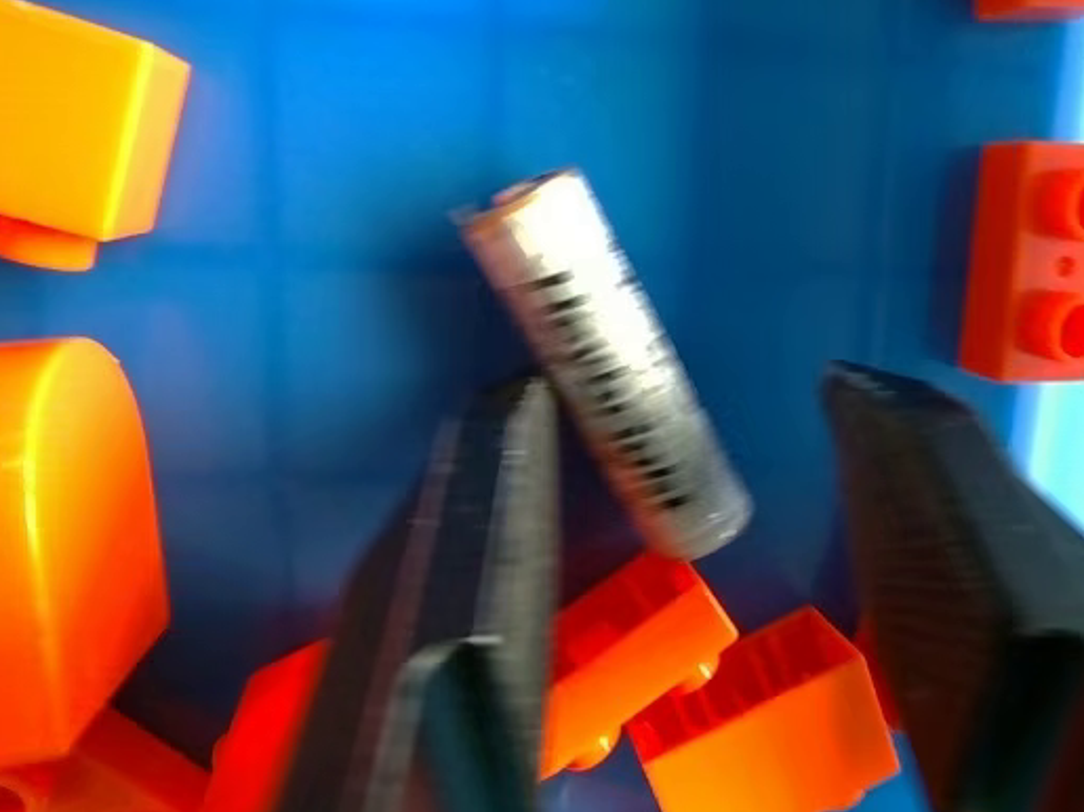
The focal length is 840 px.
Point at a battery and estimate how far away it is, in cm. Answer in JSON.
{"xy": [546, 245], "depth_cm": 9.0}
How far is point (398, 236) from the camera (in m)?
0.100
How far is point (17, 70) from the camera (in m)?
0.077
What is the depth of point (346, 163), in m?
0.097
